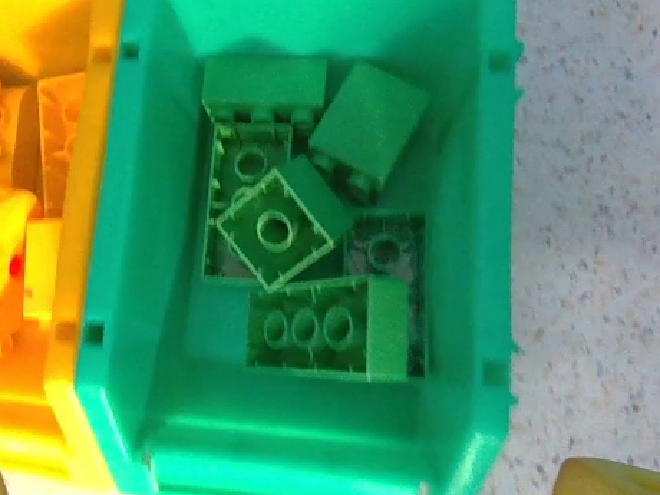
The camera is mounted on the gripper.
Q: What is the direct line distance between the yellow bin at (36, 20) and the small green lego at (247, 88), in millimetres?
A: 80
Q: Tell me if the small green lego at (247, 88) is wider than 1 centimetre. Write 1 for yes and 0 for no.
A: 1
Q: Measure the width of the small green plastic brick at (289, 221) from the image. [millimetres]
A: 40
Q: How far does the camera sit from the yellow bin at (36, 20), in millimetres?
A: 203
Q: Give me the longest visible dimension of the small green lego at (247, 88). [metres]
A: 0.05
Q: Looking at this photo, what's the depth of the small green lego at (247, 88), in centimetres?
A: 22
